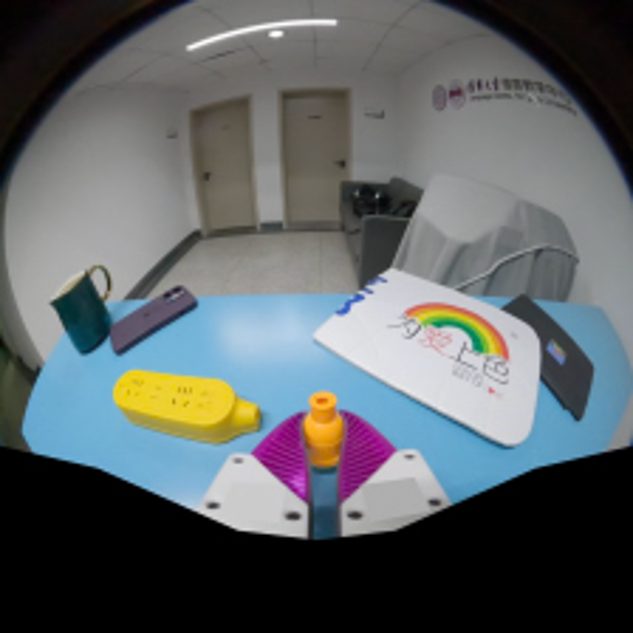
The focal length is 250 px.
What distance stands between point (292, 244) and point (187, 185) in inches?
73.75

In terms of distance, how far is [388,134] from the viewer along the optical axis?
2474mm

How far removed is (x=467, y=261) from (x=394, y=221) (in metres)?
0.931

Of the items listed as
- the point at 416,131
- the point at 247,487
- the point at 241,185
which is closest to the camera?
the point at 247,487

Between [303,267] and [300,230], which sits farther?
[300,230]

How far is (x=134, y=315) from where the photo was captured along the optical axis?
326 millimetres

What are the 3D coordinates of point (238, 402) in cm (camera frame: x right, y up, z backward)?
(-6.8, -7.6, -19.9)

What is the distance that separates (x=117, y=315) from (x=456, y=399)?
1.763 ft

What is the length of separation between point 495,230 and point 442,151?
1744 millimetres

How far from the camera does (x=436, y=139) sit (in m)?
1.614

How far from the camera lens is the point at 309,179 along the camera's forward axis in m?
3.007

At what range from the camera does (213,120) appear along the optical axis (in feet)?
7.826

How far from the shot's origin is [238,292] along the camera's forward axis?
79.31 inches

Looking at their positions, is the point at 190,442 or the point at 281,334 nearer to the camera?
the point at 190,442

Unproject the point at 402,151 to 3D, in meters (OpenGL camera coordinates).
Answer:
(1.063, 2.041, -2.426)

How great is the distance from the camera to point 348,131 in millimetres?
2517

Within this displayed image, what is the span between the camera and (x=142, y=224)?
6.739 ft

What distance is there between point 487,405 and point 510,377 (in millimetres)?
59

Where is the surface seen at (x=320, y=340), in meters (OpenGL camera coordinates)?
(0.004, -0.029, -0.291)

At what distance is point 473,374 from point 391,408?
0.104 meters

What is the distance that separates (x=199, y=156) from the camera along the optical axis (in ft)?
8.873

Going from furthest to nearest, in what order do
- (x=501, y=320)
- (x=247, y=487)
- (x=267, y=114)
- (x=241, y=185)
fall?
(x=241, y=185)
(x=267, y=114)
(x=501, y=320)
(x=247, y=487)
